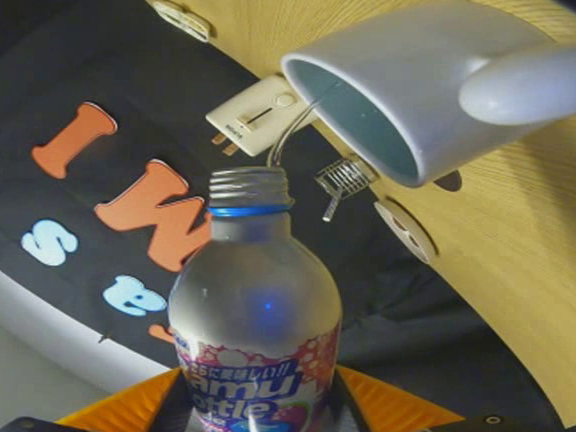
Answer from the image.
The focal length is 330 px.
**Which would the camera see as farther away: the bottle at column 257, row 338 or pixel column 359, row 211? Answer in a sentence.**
It would be pixel column 359, row 211.

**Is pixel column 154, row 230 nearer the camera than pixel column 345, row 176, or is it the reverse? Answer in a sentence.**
That would be pixel column 345, row 176.

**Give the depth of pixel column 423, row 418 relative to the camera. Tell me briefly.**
8.5 centimeters, roughly.

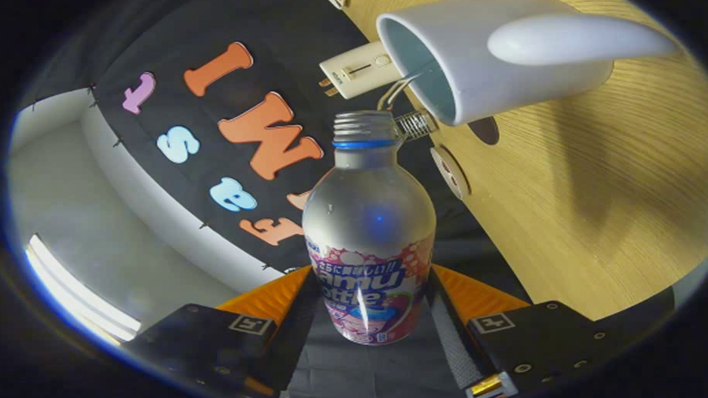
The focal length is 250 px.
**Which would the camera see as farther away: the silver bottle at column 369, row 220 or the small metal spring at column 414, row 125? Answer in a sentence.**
It would be the small metal spring.

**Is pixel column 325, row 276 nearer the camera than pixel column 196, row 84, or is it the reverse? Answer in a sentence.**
That would be pixel column 325, row 276.

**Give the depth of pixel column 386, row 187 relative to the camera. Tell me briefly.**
10.4 centimeters, roughly.

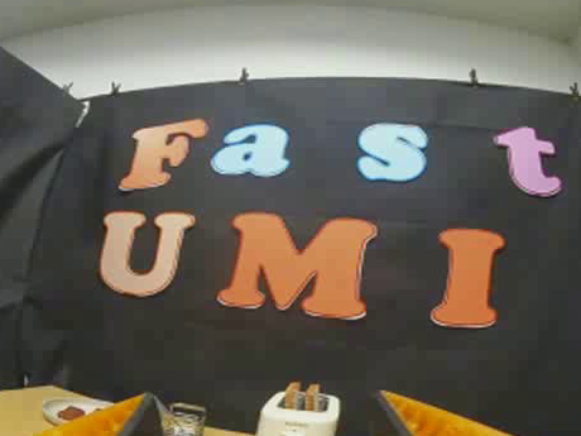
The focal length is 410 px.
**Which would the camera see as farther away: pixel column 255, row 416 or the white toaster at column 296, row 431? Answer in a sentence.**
It would be pixel column 255, row 416.

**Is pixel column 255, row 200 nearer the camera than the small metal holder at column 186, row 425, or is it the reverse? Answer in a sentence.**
That would be the small metal holder at column 186, row 425.

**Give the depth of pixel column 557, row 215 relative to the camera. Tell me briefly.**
95.3 centimeters, roughly.

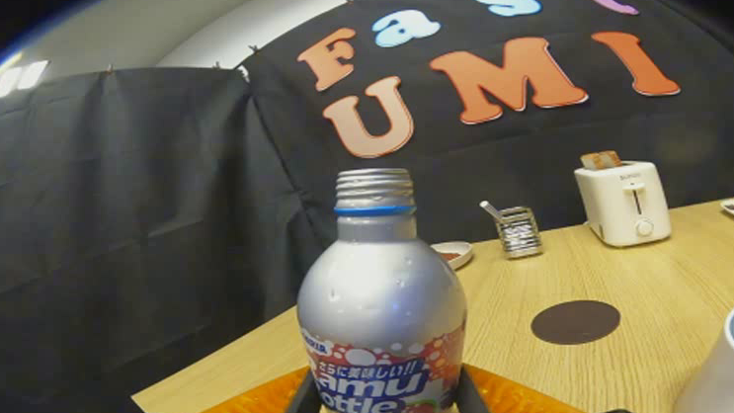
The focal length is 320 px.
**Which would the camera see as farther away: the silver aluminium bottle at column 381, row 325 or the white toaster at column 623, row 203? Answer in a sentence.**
It would be the white toaster.

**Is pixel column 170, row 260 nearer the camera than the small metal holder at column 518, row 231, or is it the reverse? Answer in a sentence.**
That would be the small metal holder at column 518, row 231.

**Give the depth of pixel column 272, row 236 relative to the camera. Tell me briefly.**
122.2 centimeters, roughly.

